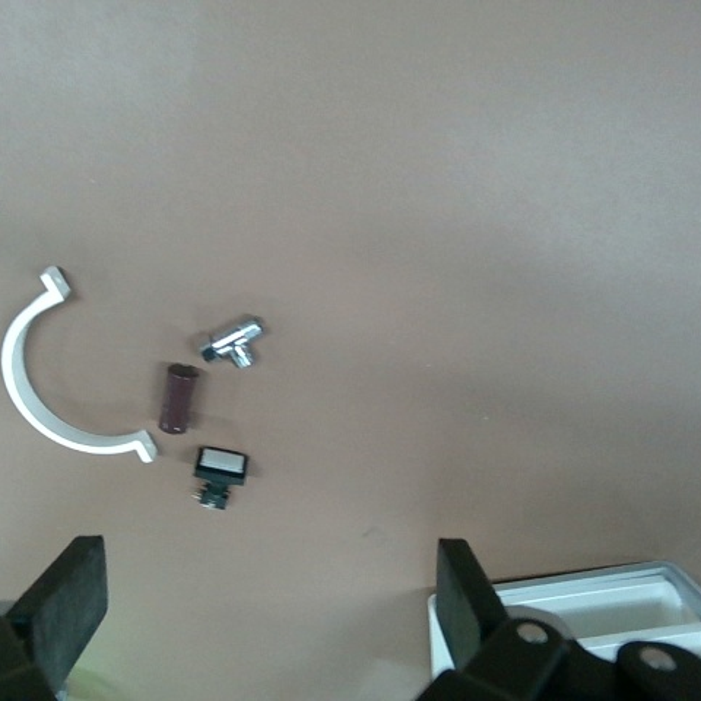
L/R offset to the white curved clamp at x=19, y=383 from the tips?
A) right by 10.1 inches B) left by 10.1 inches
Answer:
B
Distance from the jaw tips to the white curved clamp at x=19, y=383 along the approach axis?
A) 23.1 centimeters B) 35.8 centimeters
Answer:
B
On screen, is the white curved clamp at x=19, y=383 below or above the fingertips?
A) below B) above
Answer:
B
